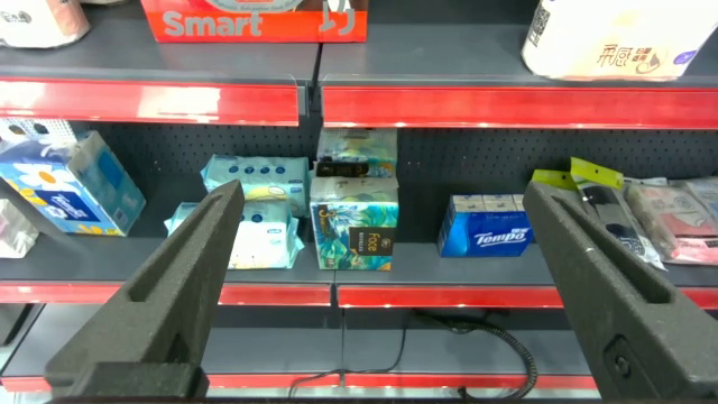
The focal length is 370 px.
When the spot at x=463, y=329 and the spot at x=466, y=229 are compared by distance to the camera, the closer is the spot at x=466, y=229.
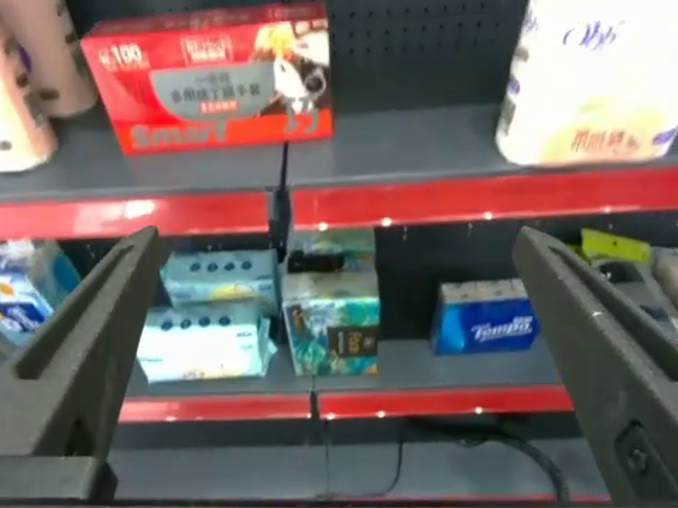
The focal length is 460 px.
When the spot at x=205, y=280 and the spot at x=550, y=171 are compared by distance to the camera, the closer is the spot at x=550, y=171.
